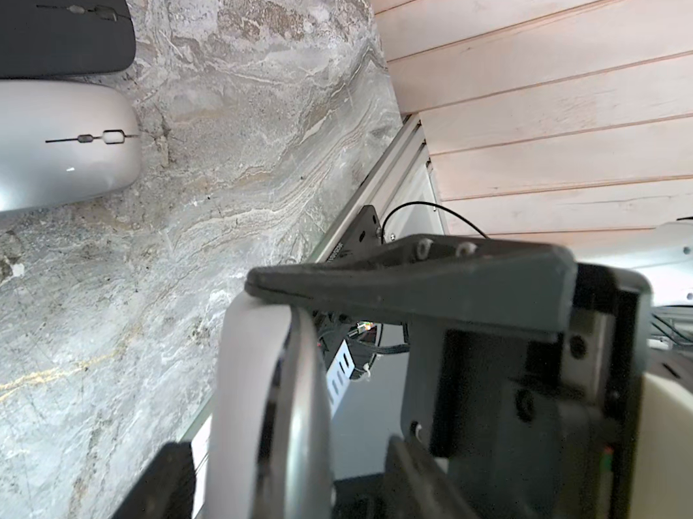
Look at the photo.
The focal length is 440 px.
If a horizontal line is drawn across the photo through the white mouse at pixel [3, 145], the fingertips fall below it.
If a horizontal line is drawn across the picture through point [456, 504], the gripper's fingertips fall above it.
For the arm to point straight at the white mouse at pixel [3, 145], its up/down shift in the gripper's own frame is 0.02 m up.
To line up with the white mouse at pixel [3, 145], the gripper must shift left.
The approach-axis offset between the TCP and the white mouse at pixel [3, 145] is 0.12 m.
